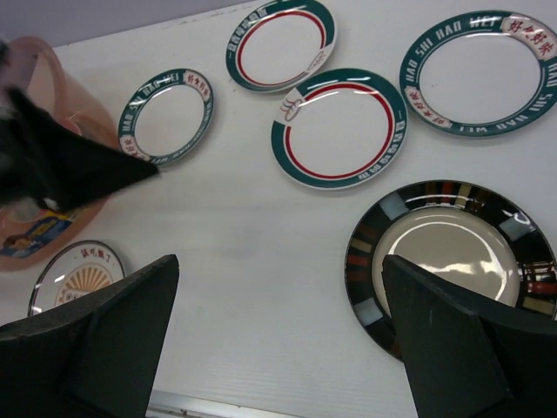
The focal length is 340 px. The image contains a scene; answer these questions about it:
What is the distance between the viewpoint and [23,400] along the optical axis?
0.062m

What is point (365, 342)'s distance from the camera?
40.7 centimetres

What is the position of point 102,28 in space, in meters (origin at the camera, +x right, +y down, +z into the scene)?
(-0.403, -0.408, 0.756)

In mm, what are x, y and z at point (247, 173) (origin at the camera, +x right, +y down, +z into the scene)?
(-55, -58, 533)

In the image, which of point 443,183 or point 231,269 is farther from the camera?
point 231,269

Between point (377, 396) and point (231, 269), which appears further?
point (231, 269)

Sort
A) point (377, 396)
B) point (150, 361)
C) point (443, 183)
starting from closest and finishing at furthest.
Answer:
point (150, 361)
point (377, 396)
point (443, 183)

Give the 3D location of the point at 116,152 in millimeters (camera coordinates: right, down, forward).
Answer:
(-140, -49, 286)

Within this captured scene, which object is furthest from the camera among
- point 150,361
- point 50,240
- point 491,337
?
point 50,240

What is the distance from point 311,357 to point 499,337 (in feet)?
1.262

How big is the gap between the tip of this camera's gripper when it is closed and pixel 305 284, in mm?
313

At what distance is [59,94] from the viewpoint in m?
0.613

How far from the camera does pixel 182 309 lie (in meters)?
0.496

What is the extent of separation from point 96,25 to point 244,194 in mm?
574

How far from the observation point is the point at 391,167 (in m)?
0.463

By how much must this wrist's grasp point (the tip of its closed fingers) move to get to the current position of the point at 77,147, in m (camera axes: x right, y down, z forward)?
(-0.162, -0.074, 0.121)

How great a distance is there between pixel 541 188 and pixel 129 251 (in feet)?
1.927

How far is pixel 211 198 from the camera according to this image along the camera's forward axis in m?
0.540

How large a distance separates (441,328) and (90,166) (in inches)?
10.97

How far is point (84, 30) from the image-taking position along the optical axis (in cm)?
76.8

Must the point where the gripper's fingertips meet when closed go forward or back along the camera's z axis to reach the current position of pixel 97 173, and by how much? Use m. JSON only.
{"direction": "forward", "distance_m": 0.130}

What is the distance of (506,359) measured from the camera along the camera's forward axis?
0.068 metres

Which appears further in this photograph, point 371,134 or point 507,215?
point 371,134

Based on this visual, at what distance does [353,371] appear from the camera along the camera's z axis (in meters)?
0.402

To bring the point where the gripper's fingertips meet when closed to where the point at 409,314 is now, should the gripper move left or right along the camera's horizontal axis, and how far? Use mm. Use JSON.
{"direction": "right", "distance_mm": 46}

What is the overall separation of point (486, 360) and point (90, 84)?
33.66 inches

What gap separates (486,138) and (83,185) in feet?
1.500
